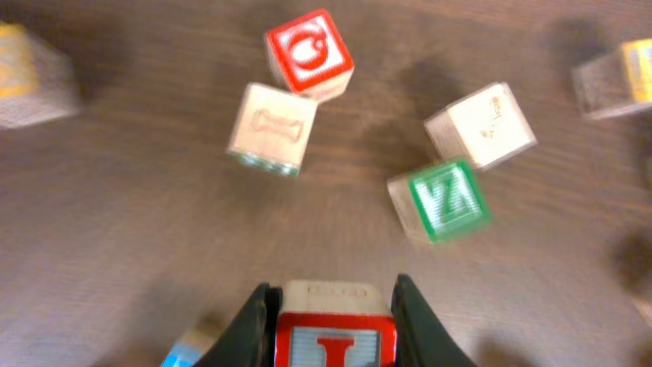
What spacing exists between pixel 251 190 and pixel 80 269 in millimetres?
89

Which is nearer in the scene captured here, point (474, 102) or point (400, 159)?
point (474, 102)

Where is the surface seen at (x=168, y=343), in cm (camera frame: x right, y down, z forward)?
(-7.6, 7.7, 15.9)

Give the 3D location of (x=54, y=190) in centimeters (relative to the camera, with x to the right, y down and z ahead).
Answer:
(-13.3, 0.3, 16.0)

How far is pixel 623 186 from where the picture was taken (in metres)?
0.187

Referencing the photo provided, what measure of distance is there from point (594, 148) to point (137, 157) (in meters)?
0.249

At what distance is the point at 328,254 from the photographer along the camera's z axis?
0.169m

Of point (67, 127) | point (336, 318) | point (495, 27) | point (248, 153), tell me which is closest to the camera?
point (336, 318)

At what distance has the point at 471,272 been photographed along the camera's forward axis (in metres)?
0.175

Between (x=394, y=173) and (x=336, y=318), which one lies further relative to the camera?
(x=394, y=173)

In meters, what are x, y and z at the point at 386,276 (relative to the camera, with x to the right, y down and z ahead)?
(0.031, 0.048, 0.171)

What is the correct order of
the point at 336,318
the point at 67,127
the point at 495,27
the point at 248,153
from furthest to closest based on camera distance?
1. the point at 495,27
2. the point at 67,127
3. the point at 248,153
4. the point at 336,318

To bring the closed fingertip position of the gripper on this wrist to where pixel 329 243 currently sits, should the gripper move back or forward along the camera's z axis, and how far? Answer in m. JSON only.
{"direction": "forward", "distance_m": 0.074}

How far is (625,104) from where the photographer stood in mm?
168

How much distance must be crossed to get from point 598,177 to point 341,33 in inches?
6.55

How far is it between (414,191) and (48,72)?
0.173 m

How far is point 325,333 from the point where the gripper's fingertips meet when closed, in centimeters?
1.9

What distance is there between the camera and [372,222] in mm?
172

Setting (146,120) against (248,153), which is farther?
(146,120)

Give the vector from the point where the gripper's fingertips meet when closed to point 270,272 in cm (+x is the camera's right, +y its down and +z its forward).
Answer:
(-2.7, 1.1, 7.0)

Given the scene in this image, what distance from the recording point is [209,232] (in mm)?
164

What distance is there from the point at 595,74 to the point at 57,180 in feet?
0.936

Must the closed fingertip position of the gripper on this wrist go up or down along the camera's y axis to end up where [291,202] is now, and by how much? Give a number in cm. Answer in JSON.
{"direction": "up", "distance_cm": 2.4}

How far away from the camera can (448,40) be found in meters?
0.185

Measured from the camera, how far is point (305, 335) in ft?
0.251

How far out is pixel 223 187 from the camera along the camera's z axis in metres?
0.167

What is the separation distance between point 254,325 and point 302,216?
0.324 feet
